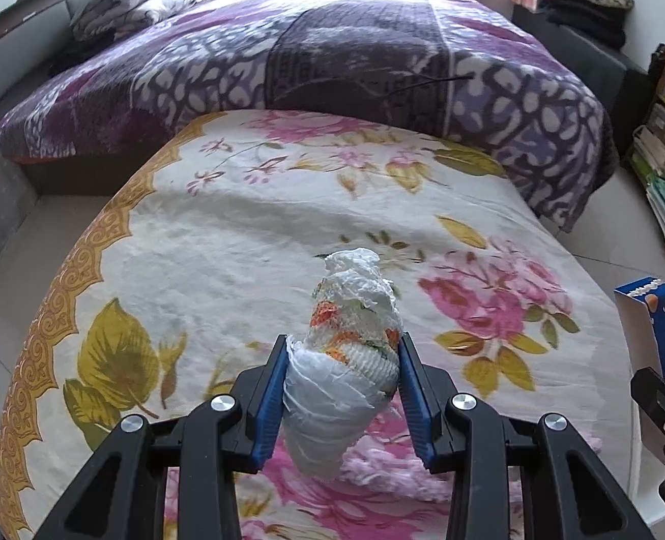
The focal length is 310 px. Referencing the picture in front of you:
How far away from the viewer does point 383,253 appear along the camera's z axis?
0.859 feet

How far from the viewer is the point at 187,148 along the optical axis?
0.37 m

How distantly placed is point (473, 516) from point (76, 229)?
1029 millimetres

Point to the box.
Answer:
(656, 322)

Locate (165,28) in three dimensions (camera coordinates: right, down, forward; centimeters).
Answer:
(-64.6, -91.2, 79.4)

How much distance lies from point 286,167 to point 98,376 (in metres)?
0.28

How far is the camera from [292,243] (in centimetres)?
27.3

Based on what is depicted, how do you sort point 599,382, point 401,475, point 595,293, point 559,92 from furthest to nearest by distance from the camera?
point 559,92 → point 595,293 → point 599,382 → point 401,475

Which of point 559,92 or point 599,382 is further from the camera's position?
point 559,92

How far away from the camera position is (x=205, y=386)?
20.7 centimetres

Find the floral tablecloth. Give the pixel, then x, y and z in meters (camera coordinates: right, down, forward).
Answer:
(228,246), at (-0.095, -0.021, 0.275)

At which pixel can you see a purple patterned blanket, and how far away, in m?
(350,58), 0.359 m

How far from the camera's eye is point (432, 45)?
0.35m

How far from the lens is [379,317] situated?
4.06 inches

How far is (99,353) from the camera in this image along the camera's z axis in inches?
8.57

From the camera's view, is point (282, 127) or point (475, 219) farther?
point (282, 127)

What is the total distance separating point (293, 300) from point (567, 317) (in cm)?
23.9

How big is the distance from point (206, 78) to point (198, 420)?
0.51 metres

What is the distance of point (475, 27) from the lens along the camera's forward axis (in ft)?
1.48

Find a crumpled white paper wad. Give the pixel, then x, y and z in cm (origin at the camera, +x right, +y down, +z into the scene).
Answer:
(350, 337), at (0.6, 2.2, 9.9)

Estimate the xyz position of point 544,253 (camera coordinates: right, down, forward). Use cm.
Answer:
(21.8, -1.7, 27.1)
